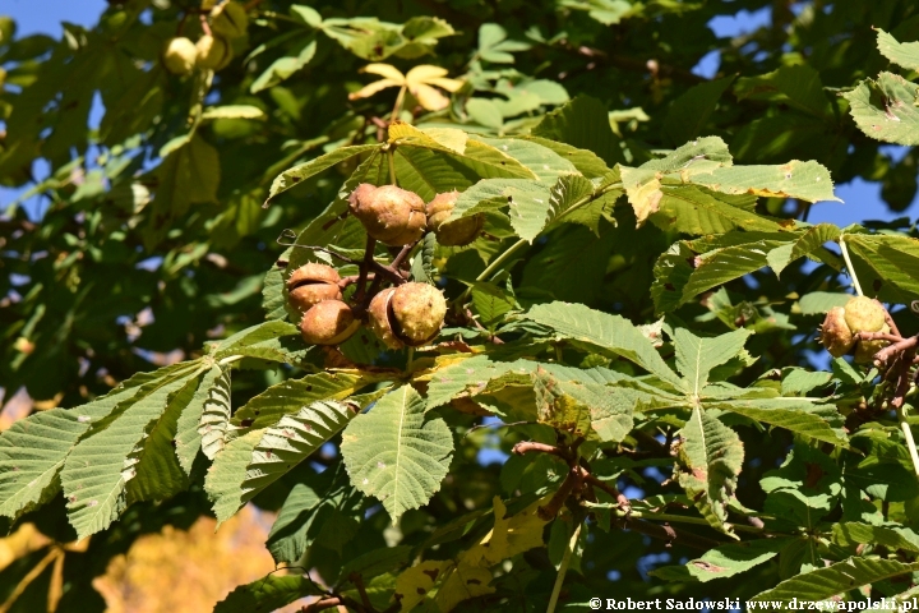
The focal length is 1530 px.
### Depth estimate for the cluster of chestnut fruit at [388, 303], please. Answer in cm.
About 87.3 centimeters.

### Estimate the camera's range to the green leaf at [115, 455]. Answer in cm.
About 88.1 centimeters.

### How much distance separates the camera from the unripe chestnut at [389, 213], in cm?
About 88.4 centimeters.

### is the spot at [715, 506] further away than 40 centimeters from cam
Yes.

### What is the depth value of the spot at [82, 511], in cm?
About 85.9 centimeters.

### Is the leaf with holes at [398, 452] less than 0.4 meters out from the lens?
No.

